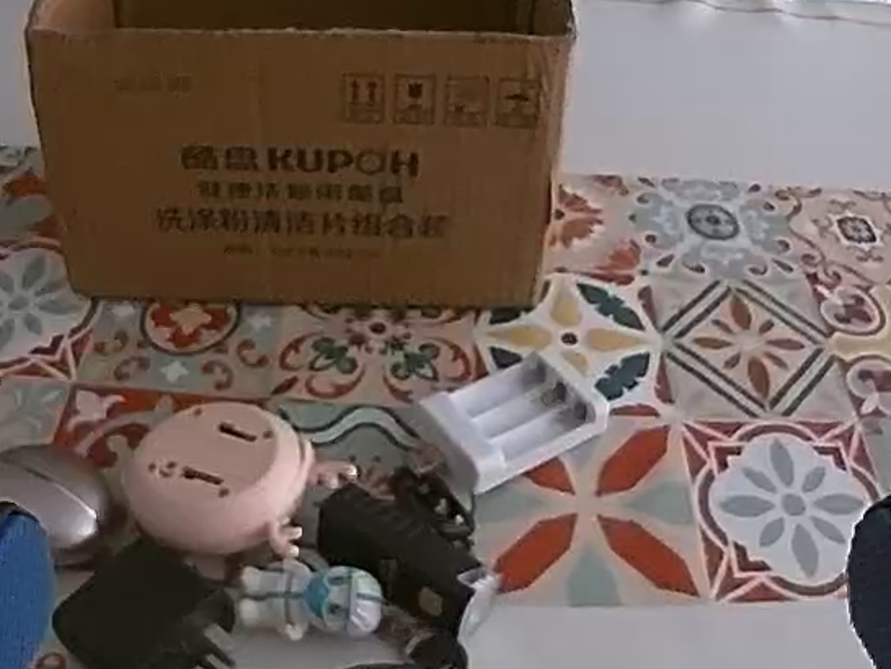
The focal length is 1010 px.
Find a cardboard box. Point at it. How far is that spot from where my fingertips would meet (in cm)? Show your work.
Where the fingertips would meet: at (455, 500), depth ≈ 12.9 cm
Cardboard box: at (273, 105), depth ≈ 40.5 cm
Forward = object depth − fingertip depth = 40.5 − 12.9 = 27.6 cm
Right of the fingertips ≈ -7.2 cm
Down from the fingertips ≈ -8.5 cm
Straight-line distance = √(forward² + right² + down²) = √(27.6² + (-7.2)² + (-8.5)²) = 29.8 cm
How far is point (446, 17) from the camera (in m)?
0.534
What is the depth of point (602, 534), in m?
0.387
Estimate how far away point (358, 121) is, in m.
0.411
